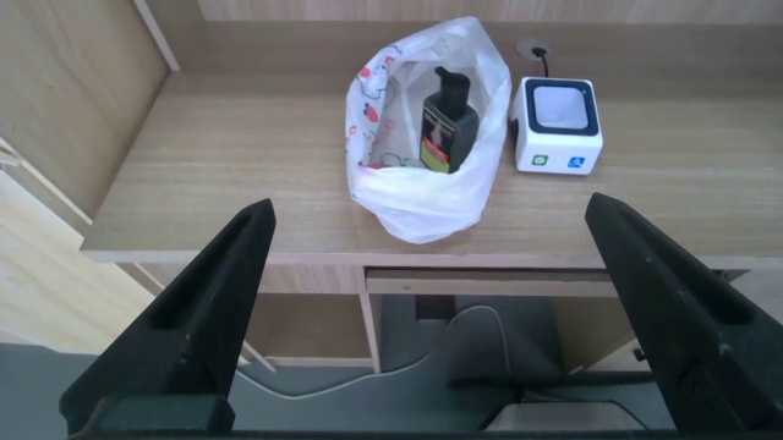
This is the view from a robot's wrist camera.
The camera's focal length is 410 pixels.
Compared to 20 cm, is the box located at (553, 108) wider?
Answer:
No.
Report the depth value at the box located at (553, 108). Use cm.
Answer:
Roughly 51.0 cm.
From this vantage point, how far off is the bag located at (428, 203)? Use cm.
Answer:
Roughly 42.5 cm.
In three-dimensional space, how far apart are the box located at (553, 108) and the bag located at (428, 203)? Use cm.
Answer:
Roughly 22.4 cm.
